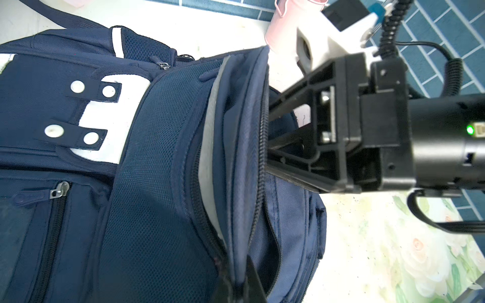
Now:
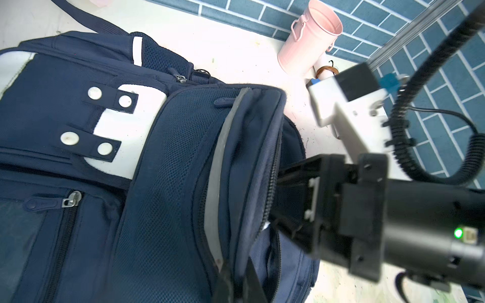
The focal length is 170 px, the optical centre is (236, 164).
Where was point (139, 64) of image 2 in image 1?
[121, 56]
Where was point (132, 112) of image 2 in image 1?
[116, 101]
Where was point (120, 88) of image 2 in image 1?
[102, 79]
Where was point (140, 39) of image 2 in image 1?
[119, 29]
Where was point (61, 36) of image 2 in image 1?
[38, 35]
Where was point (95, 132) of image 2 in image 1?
[80, 124]
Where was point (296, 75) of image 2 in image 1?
[285, 53]
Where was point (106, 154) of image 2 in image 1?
[92, 143]
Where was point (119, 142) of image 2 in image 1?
[105, 131]
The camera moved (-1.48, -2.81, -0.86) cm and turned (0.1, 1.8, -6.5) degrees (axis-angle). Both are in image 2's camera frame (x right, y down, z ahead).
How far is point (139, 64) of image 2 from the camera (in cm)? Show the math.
In image 1: (121, 56)
Lens distortion: small, but non-square pixels can throw off triangulation
Depth ≈ 25.2 cm
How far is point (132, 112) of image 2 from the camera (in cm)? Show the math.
In image 1: (116, 101)
Lens distortion: small
With the camera's turn undone = (116, 101) rotated by (-0.1, -1.8, 6.5) degrees = (116, 86)
Shift in y = 86 - 112 = -26 px
Pixels from centre = 86 - 164 = -78 px
Depth = (focal length × move down - pixels from centre × move ahead) / shift = (170 × (-2.81) - (-78) × (-0.86)) / (-26) = (-477.7 - 67.08) / (-26) = -544.78 / (-26) = 21.0 cm
